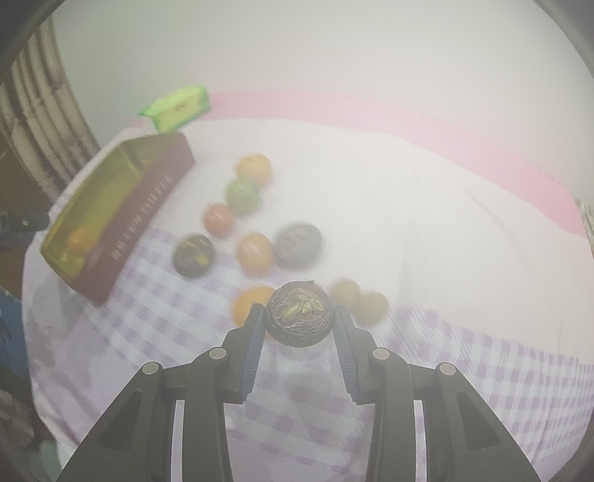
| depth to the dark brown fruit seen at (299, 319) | 10.9 centimetres |
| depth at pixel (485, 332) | 14.5 centimetres |
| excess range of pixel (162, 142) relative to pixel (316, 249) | 9.1 centimetres |
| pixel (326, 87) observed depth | 38.1 centimetres |
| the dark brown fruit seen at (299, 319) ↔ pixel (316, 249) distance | 7.8 centimetres |
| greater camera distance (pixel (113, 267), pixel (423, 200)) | pixel (423, 200) |
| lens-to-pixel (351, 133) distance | 29.9 centimetres |
